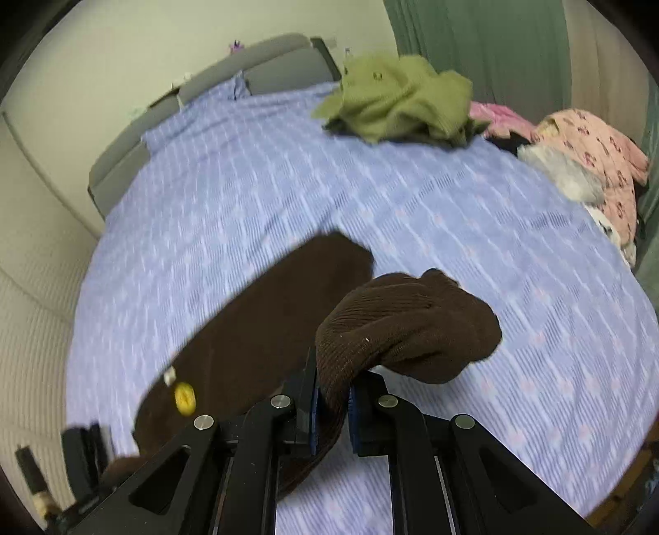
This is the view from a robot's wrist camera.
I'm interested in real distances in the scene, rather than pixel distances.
As the crow flies, the spot at (351, 131) to the spot at (410, 389) is 67 centimetres.
As the crow flies, the spot at (247, 350) to the spot at (281, 137) is 74 centimetres.
As the crow flies, the spot at (459, 123) to the spot at (213, 128) is 104 centimetres.
The z-distance from the camera to the spot at (459, 123) is 43 centimetres.
